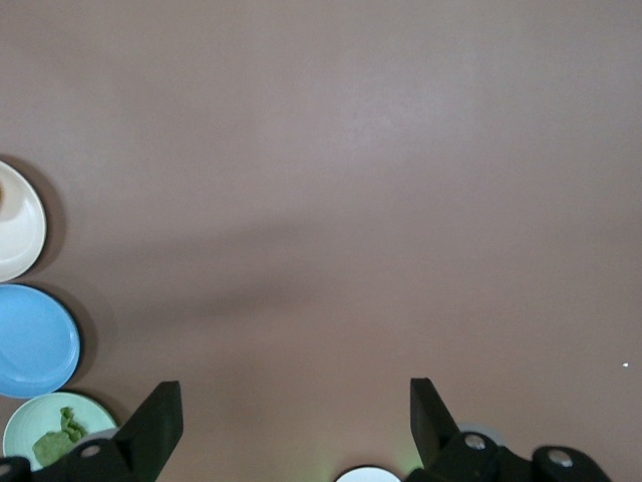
How far from the camera would you say the spot at pixel (227, 149) is in centimeters? Reply in plain English.
Answer: 58.6 centimetres, roughly.
depth from camera for the spot at pixel (50, 261)
Measure in centimeters. Reply in plain English.
Answer: Looks like 62.2 centimetres.
From where the camera sits, does the lettuce at (57, 439) lie nearer than the spot at pixel (521, 118)? Return a boolean.
Answer: false
